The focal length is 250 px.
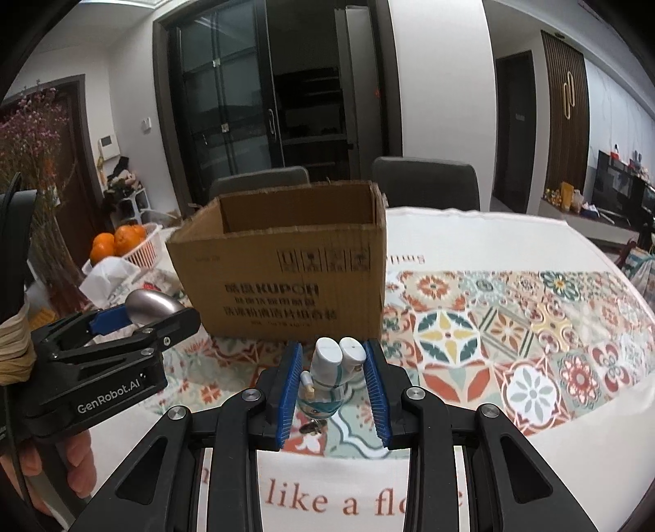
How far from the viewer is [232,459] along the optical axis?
0.161 ft

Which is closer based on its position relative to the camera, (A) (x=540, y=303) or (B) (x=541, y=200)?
(A) (x=540, y=303)

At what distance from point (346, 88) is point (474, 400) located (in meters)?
1.677

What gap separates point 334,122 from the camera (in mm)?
2827

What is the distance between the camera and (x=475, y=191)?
695 mm

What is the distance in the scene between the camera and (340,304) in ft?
0.811

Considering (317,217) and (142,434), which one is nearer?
(142,434)

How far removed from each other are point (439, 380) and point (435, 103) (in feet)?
4.628

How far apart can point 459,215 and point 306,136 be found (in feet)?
9.953

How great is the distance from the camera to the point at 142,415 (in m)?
0.210

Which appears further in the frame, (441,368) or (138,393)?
(441,368)

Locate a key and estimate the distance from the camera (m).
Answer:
(311, 428), 0.209 m

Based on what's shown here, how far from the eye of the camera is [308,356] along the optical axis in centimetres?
28.1

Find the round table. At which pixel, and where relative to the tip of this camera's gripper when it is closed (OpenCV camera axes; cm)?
(512,246), offset (39.1, -11.4, 31.2)

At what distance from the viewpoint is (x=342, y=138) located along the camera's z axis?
2844 millimetres

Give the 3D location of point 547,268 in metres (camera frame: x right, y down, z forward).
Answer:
(0.430, -0.027, 0.365)

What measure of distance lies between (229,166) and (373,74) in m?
1.122

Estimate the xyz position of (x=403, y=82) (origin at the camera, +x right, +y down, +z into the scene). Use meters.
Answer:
(0.381, -1.058, 0.985)

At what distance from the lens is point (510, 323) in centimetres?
27.9
